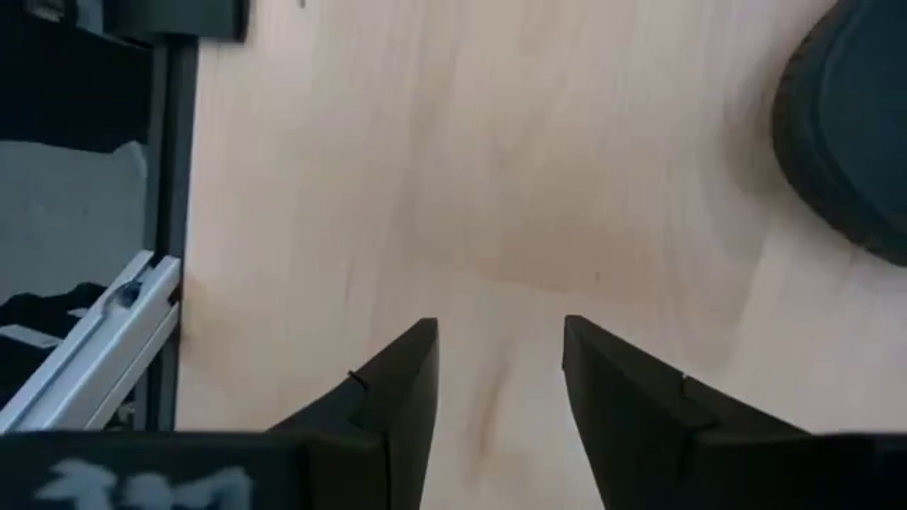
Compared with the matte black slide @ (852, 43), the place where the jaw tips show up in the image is lower.
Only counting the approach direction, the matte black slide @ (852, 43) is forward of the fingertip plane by 1 inch.
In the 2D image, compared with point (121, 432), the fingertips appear higher.
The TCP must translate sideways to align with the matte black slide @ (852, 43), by 3 inches right.
